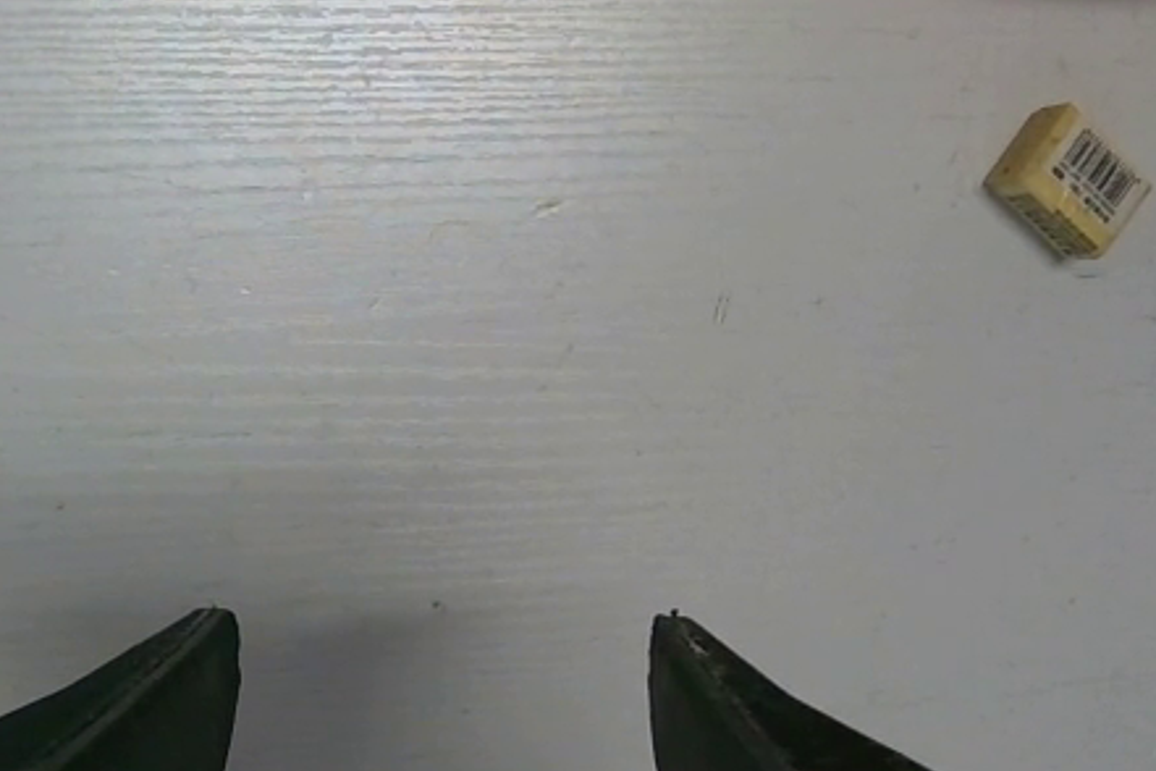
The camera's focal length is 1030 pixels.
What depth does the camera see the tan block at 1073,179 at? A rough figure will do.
24 cm or so.
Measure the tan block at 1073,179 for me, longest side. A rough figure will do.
I make the tan block at 1073,179 about 3 cm.
